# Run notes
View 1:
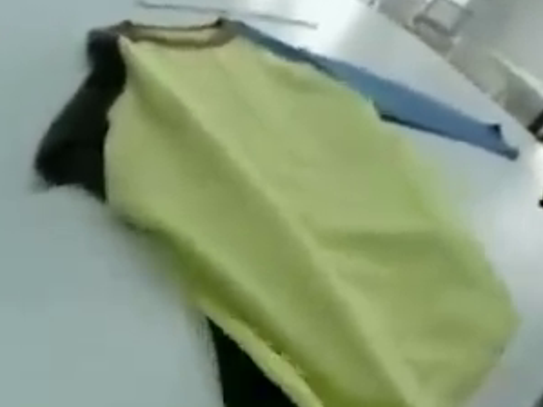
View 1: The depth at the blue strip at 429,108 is 48.8 cm.
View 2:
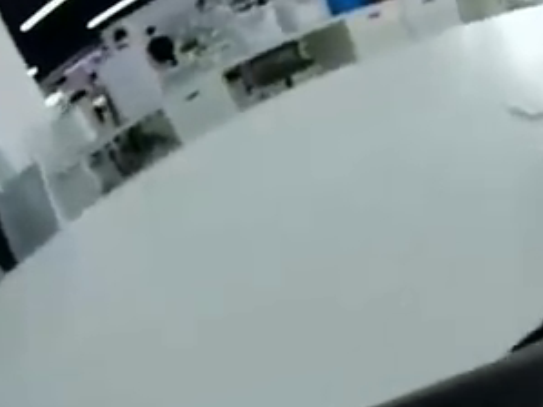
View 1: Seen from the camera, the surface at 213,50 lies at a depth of 37.7 cm.
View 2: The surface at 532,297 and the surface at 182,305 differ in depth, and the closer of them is the surface at 532,297.
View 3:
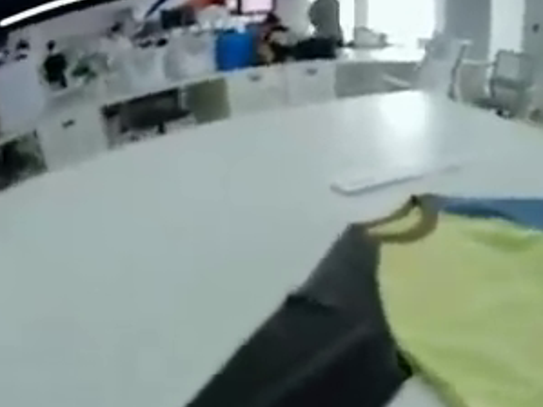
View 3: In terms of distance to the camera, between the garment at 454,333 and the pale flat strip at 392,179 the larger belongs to the pale flat strip.
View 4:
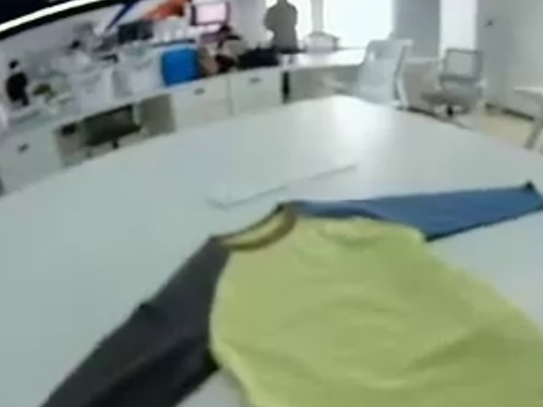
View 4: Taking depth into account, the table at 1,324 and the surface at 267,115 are 96.9 cm apart.
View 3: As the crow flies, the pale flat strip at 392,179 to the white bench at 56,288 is 52.6 cm.
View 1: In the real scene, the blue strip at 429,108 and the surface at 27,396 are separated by 52.6 cm, point to point.
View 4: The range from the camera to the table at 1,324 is 41.4 cm.
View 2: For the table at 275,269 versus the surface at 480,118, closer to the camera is the table at 275,269.
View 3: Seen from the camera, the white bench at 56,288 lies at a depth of 43.2 cm.
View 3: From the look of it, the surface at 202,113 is 293.8 cm from the camera.
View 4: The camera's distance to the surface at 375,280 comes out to 40.8 cm.
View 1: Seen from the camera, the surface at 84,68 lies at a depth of 29.0 cm.
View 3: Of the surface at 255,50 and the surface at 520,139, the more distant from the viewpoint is the surface at 255,50.
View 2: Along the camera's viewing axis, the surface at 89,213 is 95.1 cm out.
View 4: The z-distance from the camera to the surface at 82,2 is 619.7 cm.
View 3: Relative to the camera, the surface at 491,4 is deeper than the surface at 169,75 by 114.5 cm.
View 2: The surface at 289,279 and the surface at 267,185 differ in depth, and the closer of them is the surface at 289,279.
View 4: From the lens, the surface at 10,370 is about 33.8 cm away.
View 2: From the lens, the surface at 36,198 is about 108.1 cm away.
